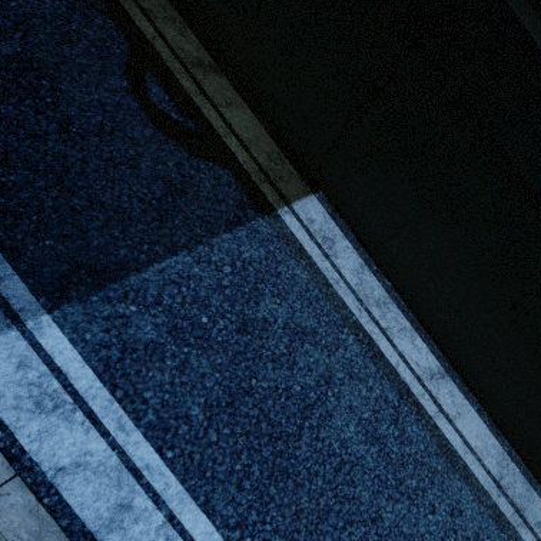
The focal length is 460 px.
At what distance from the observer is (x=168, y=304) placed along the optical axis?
15.3 feet

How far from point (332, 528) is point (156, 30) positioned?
20.4 feet

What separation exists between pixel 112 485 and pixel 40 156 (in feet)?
10.3

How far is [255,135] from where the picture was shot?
6.35 metres

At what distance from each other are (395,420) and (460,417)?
3.60 ft

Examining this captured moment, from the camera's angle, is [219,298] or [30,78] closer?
[219,298]

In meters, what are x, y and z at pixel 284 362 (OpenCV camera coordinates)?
(0.16, 1.01, 4.86)

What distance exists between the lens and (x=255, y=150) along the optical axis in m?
6.21

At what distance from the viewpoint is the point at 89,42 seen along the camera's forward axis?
5.88 m

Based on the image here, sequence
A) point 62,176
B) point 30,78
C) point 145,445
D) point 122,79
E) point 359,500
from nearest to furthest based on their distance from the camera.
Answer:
point 145,445
point 359,500
point 62,176
point 30,78
point 122,79

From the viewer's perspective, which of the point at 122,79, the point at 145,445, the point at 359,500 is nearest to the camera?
the point at 145,445

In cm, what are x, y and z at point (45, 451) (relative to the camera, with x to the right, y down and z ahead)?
(-171, 142, 367)

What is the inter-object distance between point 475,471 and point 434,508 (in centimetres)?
89

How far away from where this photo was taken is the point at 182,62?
6399 mm

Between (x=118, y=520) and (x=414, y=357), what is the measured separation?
381cm

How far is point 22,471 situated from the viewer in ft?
11.7

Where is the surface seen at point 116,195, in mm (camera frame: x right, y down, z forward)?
(-1490, -702, 5048)

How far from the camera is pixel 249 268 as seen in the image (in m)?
5.28

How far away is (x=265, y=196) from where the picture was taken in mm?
5906

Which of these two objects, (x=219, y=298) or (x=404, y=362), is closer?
(x=219, y=298)

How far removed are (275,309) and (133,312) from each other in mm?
1470

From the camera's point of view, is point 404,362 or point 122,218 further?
point 404,362

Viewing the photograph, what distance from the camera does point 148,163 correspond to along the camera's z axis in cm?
540
